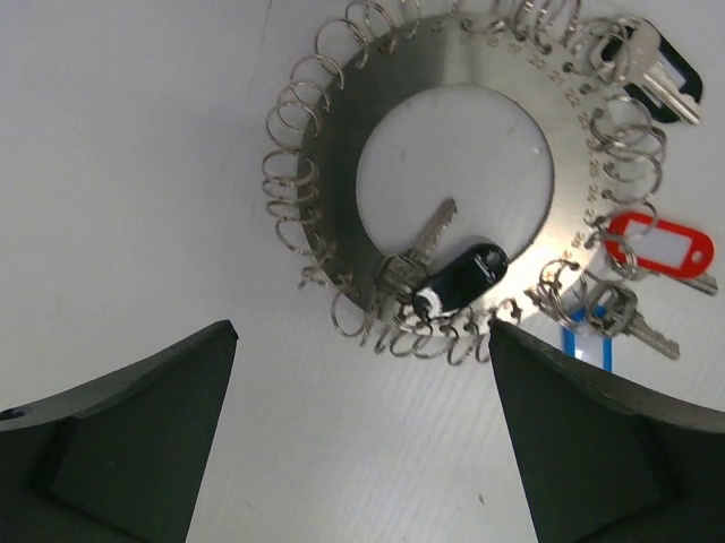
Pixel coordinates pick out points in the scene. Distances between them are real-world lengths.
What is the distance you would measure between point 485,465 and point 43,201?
0.26m

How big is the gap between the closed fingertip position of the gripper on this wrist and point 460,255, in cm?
7.6

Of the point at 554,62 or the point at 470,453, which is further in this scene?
the point at 470,453

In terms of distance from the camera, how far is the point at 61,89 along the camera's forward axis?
202 mm

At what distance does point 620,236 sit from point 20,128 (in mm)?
282

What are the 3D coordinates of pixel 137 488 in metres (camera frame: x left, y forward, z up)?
(0.045, 0.086, -0.041)

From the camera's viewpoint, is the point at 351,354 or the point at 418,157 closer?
the point at 418,157

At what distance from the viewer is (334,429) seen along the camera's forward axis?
9.28 inches

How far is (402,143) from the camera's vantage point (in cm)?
19.5

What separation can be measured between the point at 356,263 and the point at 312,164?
4.9 centimetres

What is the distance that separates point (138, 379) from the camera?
0.09 m

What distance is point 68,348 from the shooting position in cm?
23.8

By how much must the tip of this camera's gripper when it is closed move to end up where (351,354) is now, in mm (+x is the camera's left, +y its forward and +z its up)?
(5, 74, -21)

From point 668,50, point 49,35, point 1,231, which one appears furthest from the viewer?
point 1,231

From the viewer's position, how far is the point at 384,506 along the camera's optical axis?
246 millimetres

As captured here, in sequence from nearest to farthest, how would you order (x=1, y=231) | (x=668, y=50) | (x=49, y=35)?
1. (x=668, y=50)
2. (x=49, y=35)
3. (x=1, y=231)

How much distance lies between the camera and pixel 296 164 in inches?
7.90

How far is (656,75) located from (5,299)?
1.078 feet

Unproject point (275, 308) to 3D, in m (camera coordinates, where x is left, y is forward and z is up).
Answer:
(0.044, 0.220, -0.015)

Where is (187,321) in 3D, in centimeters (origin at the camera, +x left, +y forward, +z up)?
(9.1, 22.7, -2.2)

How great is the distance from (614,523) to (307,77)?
0.610ft

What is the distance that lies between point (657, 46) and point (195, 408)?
214mm

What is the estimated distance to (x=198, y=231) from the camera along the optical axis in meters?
0.21

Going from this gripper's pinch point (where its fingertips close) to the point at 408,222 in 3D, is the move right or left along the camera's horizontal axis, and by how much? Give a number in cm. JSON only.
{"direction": "right", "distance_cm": 2.1}

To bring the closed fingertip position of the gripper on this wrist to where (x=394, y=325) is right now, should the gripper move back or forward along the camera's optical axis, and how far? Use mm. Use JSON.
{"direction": "forward", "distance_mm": 67}

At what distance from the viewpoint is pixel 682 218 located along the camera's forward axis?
0.19 metres

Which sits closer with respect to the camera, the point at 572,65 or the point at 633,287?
the point at 572,65
